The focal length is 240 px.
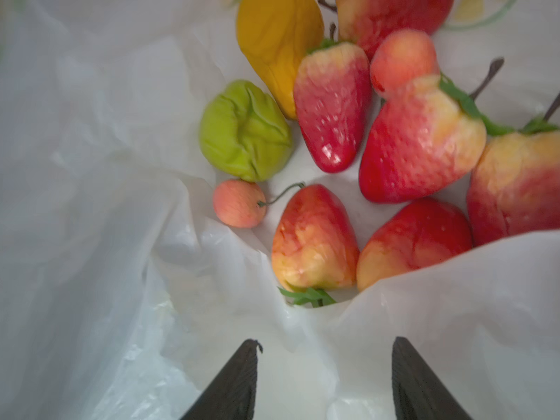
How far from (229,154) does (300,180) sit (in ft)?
0.193

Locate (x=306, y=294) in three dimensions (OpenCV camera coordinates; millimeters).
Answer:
(17, 50, 148)

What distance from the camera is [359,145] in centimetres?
16.3

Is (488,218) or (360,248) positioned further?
(360,248)

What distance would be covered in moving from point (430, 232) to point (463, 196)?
0.040 meters

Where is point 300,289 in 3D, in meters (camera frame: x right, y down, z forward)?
(0.014, 0.047, 0.148)

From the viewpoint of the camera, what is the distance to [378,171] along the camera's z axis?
0.139 meters

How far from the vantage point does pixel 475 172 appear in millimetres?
116

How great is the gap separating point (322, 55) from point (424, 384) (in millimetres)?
166

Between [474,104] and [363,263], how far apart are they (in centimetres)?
9.4

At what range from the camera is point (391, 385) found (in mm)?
124

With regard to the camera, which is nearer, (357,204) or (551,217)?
(551,217)

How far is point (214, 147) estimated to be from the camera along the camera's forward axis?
0.567 ft

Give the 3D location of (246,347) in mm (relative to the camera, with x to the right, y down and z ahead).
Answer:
(-12, 48, 89)

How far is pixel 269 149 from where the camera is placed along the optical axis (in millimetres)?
175

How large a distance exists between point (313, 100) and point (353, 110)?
1.06 inches

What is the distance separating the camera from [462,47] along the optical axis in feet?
0.485

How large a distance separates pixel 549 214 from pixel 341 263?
9.8 centimetres

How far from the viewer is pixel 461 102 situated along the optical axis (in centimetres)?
10.6

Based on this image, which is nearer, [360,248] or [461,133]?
[461,133]

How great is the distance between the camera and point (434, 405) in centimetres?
5.5
